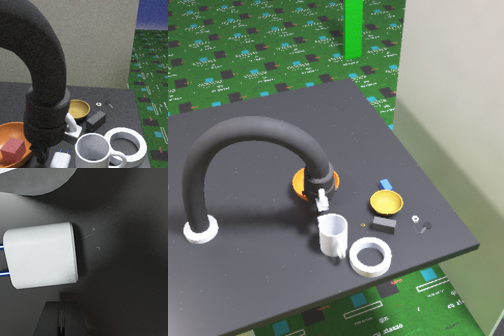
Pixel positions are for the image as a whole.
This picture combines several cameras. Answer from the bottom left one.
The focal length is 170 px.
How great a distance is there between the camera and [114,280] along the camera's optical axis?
0.137 m

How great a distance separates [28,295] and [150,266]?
0.320ft

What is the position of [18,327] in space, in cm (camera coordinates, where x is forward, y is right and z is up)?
(14.1, -5.6, -6.4)

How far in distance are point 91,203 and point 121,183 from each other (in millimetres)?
23

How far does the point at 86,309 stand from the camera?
0.142 m

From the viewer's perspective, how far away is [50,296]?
0.135 m

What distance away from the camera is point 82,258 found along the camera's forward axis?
129mm

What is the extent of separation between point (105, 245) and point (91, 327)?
73 mm

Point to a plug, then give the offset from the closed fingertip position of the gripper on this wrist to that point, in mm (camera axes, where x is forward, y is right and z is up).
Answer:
[38, 255], offset (-14, -12, 40)

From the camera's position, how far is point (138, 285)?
141 mm

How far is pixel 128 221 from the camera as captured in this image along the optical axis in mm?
125

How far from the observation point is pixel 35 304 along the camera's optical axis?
0.136 meters

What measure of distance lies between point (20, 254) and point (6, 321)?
0.074 metres

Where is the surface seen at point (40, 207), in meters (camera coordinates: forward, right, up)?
(0.115, -0.030, 0.031)

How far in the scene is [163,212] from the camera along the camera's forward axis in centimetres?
12.6
